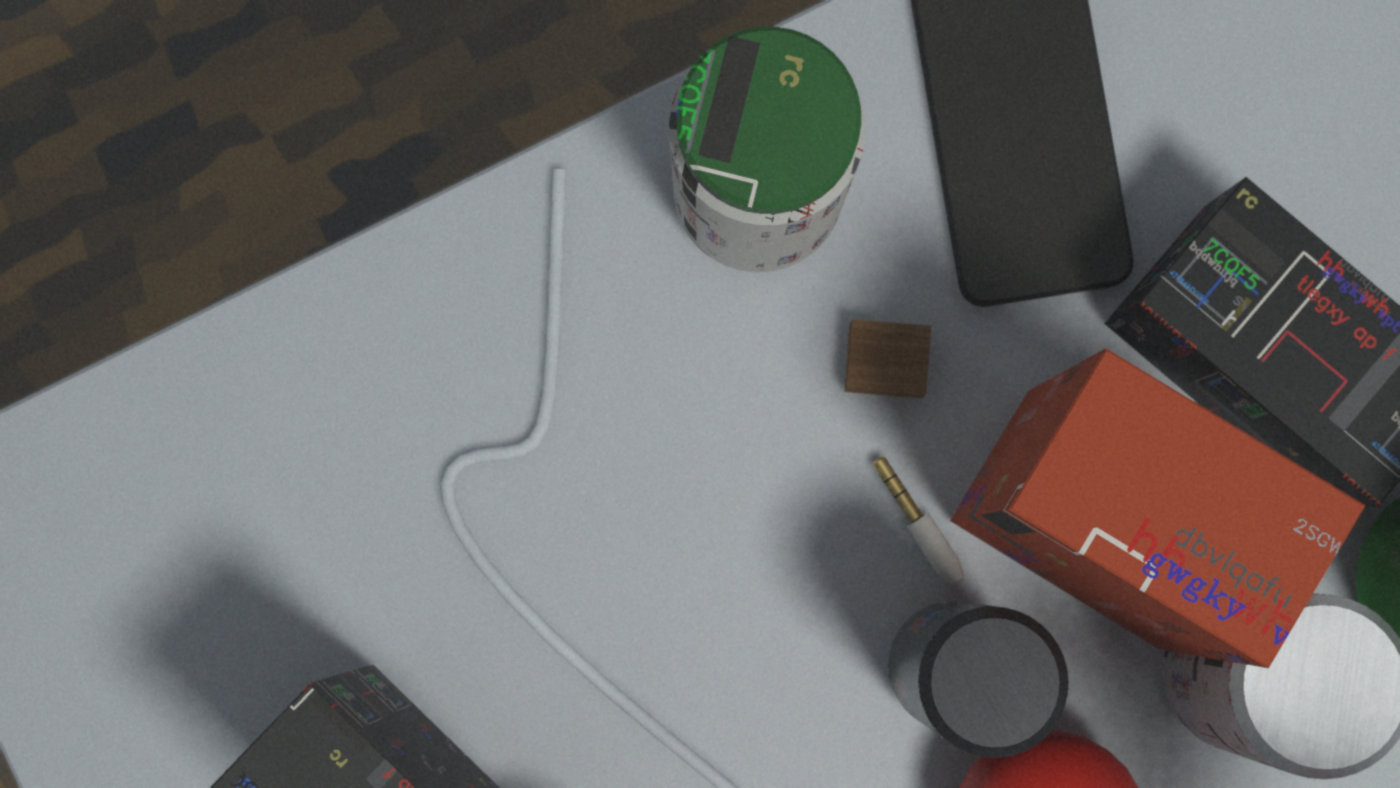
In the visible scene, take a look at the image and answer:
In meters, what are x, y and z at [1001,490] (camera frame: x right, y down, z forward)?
(0.108, 0.035, 0.775)

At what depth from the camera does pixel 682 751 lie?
882 mm

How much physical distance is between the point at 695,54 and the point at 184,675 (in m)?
0.966

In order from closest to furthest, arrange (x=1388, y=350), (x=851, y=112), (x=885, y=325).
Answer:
1. (x=851, y=112)
2. (x=1388, y=350)
3. (x=885, y=325)

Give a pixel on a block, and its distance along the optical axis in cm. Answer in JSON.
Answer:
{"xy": [887, 358], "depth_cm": 88.3}

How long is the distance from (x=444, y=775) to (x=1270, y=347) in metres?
0.354

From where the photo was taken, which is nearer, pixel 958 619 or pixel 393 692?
pixel 958 619

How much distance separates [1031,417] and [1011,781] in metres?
0.140

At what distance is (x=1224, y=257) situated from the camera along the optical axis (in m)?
0.831

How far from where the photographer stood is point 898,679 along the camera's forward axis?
2.761ft

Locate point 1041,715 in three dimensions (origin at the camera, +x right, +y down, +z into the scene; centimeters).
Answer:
(12.0, 11.3, 75.6)

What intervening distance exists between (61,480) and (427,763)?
21.7cm

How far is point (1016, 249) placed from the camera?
0.896 metres

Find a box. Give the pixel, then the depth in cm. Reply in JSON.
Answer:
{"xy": [1276, 339], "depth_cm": 82.8}

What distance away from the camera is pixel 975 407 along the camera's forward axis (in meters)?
0.899

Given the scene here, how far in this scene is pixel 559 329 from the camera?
89.8 centimetres

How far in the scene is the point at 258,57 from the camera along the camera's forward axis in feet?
5.738

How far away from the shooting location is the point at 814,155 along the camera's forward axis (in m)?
0.756
